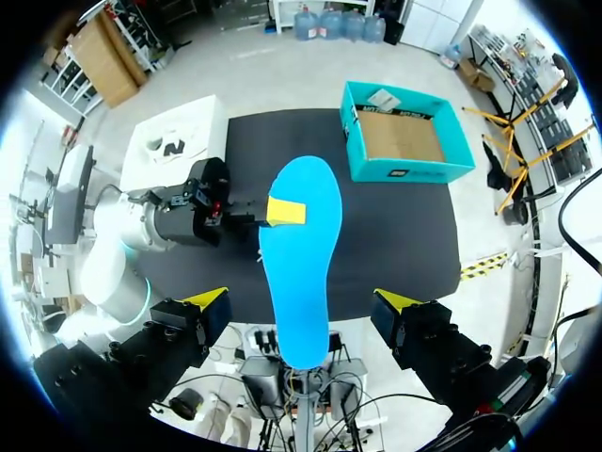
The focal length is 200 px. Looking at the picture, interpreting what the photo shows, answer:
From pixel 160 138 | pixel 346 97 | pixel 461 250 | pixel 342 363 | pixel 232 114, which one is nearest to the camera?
pixel 346 97

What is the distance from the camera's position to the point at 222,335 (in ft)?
4.009

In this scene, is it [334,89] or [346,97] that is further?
[334,89]

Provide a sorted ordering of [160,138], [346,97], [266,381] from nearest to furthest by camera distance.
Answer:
[346,97]
[160,138]
[266,381]

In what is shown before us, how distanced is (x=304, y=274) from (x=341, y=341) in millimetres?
1188

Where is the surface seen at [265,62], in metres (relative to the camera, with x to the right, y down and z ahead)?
(-0.407, -1.763, 1.659)

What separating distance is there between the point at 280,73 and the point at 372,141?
166.2 centimetres

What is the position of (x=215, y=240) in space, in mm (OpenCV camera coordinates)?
(-109, 23, 235)

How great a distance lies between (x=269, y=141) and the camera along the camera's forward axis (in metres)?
0.622

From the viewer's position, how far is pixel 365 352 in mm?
1167

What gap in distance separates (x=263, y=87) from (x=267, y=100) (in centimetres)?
20.9

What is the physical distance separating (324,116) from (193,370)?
2.024m

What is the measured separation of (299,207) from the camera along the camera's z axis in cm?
21.2

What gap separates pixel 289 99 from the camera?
155.2cm

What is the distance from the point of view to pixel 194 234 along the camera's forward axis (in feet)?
0.632

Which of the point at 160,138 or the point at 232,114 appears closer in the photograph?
the point at 160,138

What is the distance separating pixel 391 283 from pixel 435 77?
8.798 feet

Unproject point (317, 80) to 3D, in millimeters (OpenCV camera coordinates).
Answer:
(145, -1377, 1584)

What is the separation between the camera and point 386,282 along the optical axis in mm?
543

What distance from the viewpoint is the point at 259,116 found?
2.102 ft

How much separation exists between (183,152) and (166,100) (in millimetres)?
2038

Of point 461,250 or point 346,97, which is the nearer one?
point 346,97

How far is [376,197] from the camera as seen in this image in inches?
22.93
